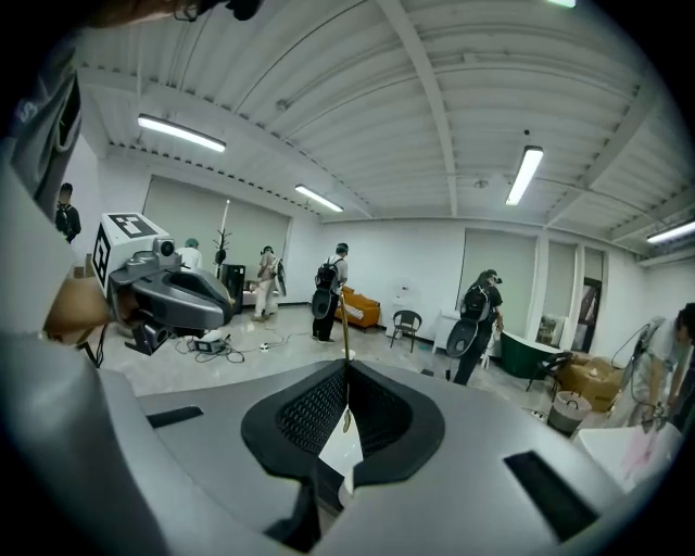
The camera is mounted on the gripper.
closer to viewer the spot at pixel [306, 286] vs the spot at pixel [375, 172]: the spot at pixel [375, 172]
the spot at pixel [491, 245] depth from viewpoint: 2.59 m
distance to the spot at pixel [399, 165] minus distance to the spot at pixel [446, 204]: -0.76 m
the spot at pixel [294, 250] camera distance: 4.24 m
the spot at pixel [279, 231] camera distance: 3.89 m
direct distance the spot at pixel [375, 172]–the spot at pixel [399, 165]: 0.41 m
